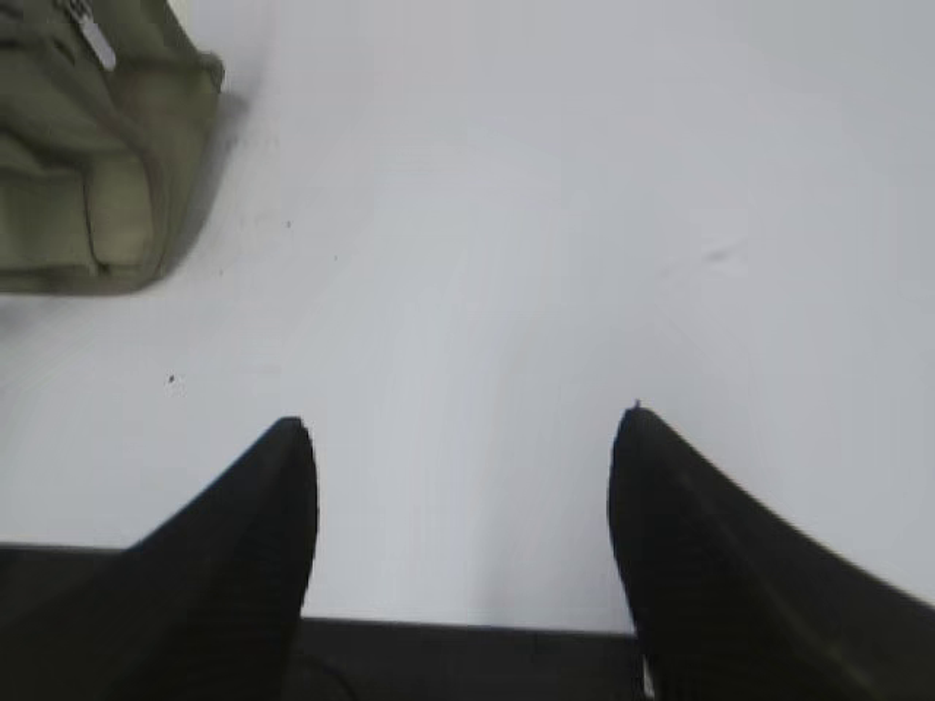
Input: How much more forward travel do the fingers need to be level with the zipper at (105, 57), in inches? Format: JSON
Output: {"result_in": 8.9}
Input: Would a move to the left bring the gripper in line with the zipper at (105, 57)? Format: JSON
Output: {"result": true}
